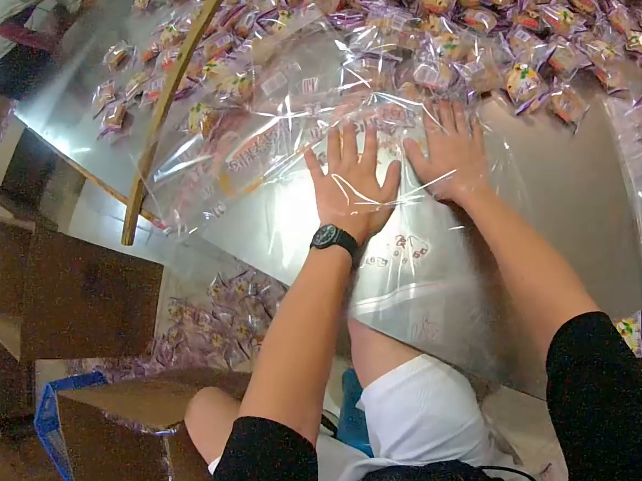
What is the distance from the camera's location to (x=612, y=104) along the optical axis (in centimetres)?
40.5

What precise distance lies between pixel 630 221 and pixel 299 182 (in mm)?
508

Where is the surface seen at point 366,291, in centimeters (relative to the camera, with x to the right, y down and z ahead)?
(5.9, 6.5, 42.9)

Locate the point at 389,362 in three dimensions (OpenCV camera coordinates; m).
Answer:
(0.088, 0.163, 0.422)

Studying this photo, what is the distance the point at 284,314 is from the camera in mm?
319

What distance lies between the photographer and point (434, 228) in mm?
424

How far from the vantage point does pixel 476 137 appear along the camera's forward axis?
0.42m

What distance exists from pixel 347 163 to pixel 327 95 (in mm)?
119

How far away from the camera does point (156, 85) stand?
534 mm

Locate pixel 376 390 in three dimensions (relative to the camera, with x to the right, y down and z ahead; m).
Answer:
(0.071, 0.207, 0.428)

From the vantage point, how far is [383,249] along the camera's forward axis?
1.405 ft

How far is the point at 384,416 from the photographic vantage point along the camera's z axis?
1.379 ft

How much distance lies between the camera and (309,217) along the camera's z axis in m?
0.44

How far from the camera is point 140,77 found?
21.86 inches

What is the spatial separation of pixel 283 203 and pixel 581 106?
490mm
